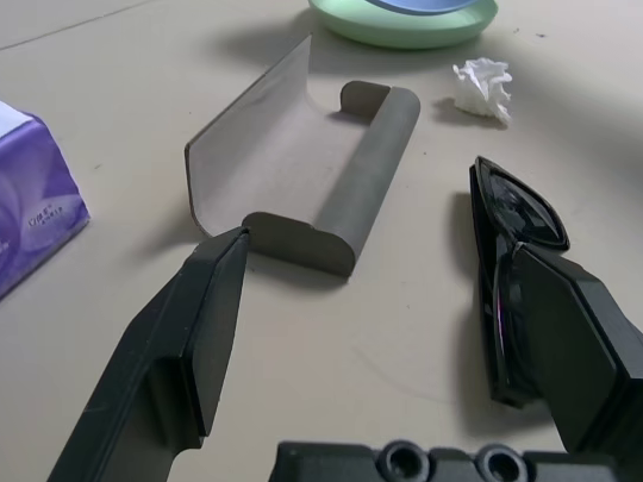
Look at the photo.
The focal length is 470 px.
The surface at <341, 381> appears at a camera distance of 187 millimeters.
In terms of distance to the camera, between the surface at <507, 295> and the surface at <101, 102> the larger belongs to the surface at <101, 102>.
The surface at <445, 169> is at a depth of 296 millimeters.
